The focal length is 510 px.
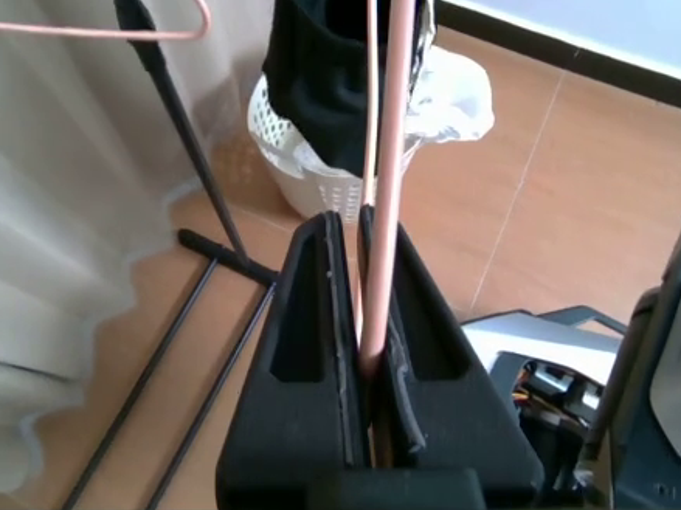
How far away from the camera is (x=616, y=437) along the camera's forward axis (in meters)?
0.334

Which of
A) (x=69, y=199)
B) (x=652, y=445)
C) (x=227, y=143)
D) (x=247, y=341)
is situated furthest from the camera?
(x=227, y=143)

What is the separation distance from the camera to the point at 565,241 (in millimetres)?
1323

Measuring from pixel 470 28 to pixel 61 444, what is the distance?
62.94 inches

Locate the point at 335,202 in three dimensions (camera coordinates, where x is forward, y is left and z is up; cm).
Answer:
(114.1, 1.3, 11.9)

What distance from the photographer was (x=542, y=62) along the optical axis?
154.0cm

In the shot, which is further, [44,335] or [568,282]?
[568,282]

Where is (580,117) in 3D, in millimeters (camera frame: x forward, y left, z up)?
(1462, -674, 390)

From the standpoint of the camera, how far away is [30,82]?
697 mm

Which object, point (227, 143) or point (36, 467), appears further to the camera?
point (227, 143)

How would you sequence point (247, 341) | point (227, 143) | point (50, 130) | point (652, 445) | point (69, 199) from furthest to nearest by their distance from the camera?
point (227, 143), point (247, 341), point (69, 199), point (50, 130), point (652, 445)

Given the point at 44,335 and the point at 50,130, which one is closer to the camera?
the point at 50,130

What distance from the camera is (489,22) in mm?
1525

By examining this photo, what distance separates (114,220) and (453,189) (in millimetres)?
863

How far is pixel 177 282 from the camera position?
1271 mm

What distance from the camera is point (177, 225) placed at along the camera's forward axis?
1327 mm

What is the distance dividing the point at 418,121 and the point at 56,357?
90.2 centimetres

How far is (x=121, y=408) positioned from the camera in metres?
1.152

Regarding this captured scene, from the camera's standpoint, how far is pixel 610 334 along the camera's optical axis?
105.7 centimetres

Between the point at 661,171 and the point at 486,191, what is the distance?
1.525 feet

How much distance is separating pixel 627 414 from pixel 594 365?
69.4cm

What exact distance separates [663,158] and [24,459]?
1.748m

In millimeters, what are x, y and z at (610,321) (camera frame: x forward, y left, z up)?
(1007, -519, -129)
